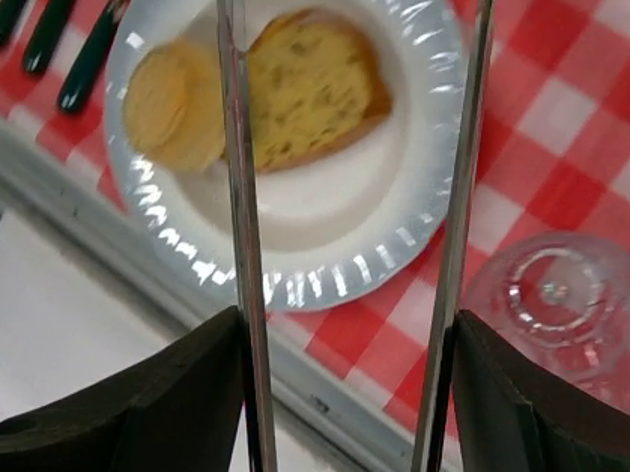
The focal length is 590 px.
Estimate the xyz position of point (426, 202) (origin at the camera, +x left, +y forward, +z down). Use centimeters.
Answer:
(-5.6, 29.2, -1.7)

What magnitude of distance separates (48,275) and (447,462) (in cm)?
29.6

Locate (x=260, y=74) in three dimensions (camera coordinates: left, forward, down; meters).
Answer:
(0.028, 0.318, -0.086)

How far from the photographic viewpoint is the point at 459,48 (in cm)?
27.3

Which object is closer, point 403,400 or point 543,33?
point 543,33

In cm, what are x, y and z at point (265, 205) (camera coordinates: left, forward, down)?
(2.8, 35.1, -1.8)

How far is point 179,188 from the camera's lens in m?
0.35

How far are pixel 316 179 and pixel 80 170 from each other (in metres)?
0.16

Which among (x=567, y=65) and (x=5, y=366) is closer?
(x=567, y=65)

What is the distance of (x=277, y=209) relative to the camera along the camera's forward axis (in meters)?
0.35

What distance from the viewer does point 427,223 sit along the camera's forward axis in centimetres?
29.2

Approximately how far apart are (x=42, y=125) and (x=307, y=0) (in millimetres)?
201

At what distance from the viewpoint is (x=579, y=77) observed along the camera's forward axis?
28.4 cm

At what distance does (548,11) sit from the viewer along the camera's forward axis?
0.28 m

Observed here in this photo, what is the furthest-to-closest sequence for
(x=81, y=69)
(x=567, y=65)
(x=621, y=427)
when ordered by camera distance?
(x=81, y=69) → (x=567, y=65) → (x=621, y=427)

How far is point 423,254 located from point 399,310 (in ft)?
0.11

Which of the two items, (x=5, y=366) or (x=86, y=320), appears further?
(x=5, y=366)

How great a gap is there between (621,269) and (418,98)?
13.6cm

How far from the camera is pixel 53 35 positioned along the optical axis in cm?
39.8

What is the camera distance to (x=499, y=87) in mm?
298

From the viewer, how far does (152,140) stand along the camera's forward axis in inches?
11.90

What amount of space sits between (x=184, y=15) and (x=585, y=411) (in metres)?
0.31

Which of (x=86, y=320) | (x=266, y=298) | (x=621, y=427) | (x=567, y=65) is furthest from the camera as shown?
(x=86, y=320)
